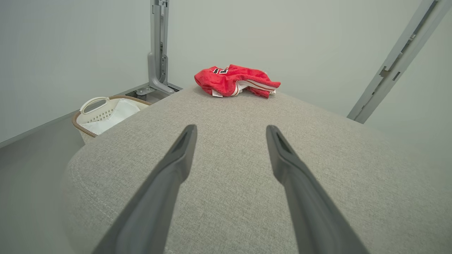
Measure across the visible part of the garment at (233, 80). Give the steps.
True size ≈ 21.9 cm
Edges: (194, 79), (279, 82)
Apparent size = √((279 - 194)² + (82 - 79)²) = 85 px
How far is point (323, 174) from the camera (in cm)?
26.4
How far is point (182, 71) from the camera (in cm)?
98.4
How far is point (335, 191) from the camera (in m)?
0.24
